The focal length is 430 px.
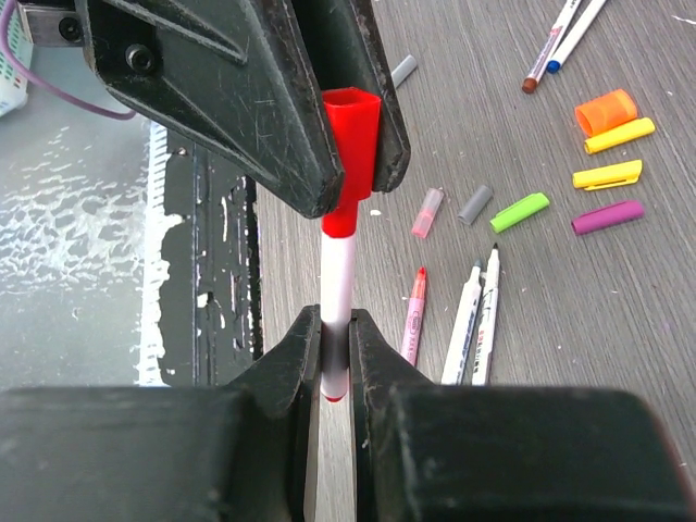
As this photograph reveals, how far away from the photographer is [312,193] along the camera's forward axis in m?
0.092

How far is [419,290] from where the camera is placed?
0.322 metres

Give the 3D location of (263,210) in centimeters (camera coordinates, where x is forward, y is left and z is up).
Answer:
(41.0, 7.5, 5.3)

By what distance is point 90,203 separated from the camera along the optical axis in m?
0.508

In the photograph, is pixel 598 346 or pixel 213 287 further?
pixel 213 287

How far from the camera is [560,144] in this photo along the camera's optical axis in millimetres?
321

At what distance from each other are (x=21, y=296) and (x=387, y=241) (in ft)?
1.489

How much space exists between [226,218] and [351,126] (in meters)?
0.354

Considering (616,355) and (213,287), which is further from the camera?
(213,287)

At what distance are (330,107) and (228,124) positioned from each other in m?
0.031

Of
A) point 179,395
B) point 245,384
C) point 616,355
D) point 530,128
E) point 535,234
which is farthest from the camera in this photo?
point 530,128

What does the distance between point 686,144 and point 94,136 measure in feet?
2.027

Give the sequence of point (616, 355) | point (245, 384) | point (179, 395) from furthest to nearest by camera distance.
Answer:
point (616, 355) → point (245, 384) → point (179, 395)

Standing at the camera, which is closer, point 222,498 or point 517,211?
point 222,498

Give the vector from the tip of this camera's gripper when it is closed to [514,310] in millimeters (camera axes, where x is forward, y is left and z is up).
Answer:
(151, -124, -14)

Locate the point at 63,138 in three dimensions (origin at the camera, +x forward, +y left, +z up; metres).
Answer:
(0.569, 0.375, 0.172)

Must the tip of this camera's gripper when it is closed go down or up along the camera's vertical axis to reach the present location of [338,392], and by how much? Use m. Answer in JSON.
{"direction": "down", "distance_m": 0.023}

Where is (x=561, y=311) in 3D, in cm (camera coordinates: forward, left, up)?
(28.8, -14.9, -3.1)

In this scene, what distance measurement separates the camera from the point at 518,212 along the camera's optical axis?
0.309 m

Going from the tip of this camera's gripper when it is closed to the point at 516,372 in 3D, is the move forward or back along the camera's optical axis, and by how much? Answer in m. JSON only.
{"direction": "forward", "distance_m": 0.139}

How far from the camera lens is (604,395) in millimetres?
34

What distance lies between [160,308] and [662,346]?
1.344 ft

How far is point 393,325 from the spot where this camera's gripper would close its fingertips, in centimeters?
18.7

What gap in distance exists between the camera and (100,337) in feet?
1.442

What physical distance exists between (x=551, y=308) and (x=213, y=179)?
0.339 metres

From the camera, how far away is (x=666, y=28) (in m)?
0.317

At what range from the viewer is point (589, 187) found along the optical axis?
30.1 cm
